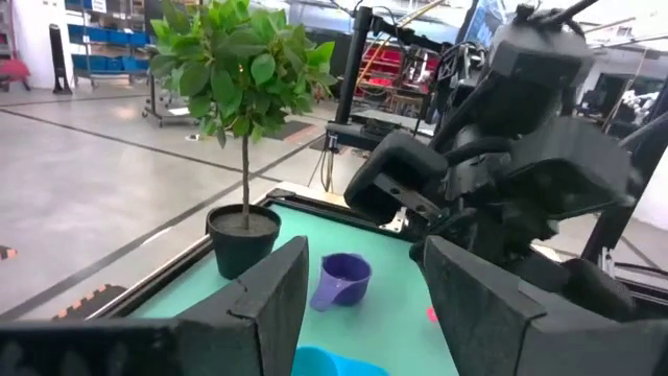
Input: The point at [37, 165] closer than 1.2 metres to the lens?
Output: No.
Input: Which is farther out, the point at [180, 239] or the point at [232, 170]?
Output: The point at [232, 170].
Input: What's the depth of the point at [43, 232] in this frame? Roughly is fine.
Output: 2.0 metres.
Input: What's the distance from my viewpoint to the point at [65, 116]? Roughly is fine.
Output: 4.2 metres.
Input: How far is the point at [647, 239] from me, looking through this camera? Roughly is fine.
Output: 3.3 metres.
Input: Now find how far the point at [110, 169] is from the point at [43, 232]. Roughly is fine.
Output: 1.1 metres.
